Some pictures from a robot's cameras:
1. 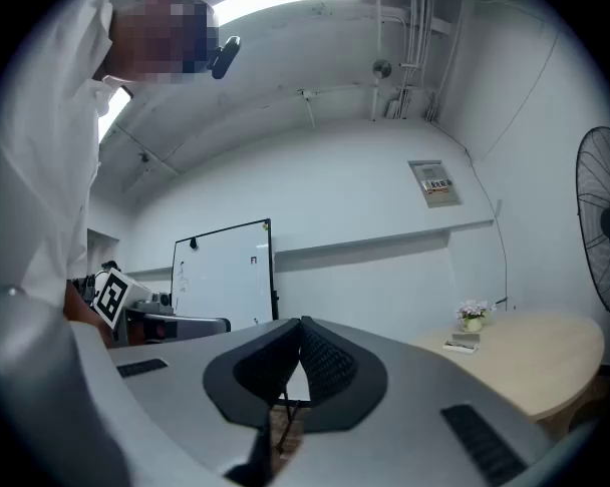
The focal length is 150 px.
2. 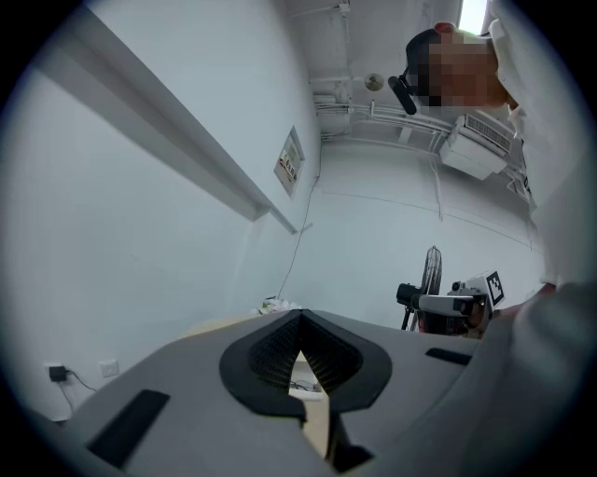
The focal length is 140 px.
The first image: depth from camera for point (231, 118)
around 1.5 m
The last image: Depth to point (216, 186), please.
around 0.7 m
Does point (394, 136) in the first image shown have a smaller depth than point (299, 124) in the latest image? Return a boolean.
false
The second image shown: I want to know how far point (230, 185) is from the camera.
around 0.8 m
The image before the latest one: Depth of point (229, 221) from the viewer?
around 1.5 m
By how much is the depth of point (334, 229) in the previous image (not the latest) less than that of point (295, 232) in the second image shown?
0.6 m
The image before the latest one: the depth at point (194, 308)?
around 1.2 m
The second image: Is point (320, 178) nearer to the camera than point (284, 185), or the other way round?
point (284, 185)
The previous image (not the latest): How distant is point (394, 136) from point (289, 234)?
around 1.8 m
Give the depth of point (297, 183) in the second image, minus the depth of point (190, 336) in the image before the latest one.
1.4 m
